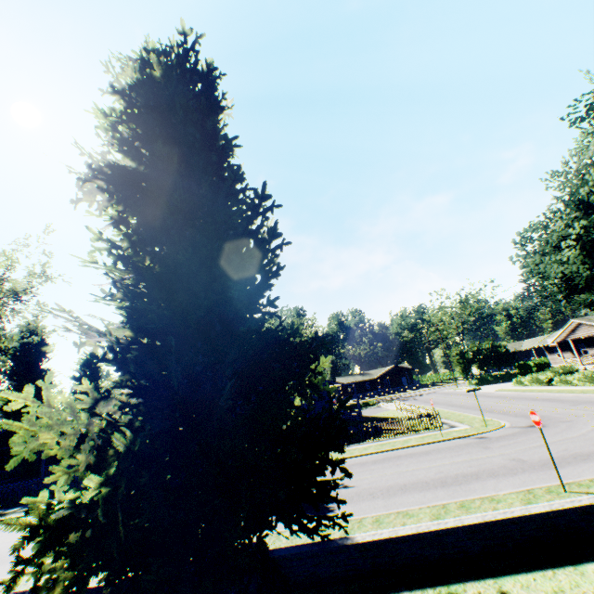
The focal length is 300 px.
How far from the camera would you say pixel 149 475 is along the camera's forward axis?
456 centimetres

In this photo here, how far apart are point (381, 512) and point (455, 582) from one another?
3.79 meters

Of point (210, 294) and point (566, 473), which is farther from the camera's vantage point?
point (566, 473)

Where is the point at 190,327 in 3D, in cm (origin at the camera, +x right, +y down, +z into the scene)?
(-241, 68, 673)

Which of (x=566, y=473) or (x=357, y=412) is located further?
(x=357, y=412)

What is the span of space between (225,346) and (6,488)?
37.8 metres

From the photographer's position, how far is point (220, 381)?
6.29 metres

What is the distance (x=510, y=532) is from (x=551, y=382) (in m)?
33.6

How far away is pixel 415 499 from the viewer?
10.6 metres

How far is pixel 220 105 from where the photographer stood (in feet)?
31.7

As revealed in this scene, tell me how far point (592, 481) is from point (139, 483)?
41.9ft

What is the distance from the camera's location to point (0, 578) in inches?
408

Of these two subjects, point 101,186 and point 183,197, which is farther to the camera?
point 101,186

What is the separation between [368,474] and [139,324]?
13.0 m

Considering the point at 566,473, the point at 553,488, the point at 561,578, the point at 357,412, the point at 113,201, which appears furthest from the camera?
the point at 357,412

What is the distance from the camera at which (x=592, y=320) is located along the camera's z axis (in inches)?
1367

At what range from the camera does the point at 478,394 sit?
1463 inches

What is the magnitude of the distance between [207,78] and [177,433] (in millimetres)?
9864

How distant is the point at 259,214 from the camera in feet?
27.1

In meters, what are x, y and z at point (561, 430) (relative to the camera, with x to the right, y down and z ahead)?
(13.77, 6.92, 15.43)

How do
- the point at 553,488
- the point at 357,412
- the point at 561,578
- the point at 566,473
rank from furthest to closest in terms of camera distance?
the point at 357,412, the point at 566,473, the point at 553,488, the point at 561,578

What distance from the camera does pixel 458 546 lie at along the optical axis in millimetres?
6762

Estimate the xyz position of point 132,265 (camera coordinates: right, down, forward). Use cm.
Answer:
(-375, -71, 675)
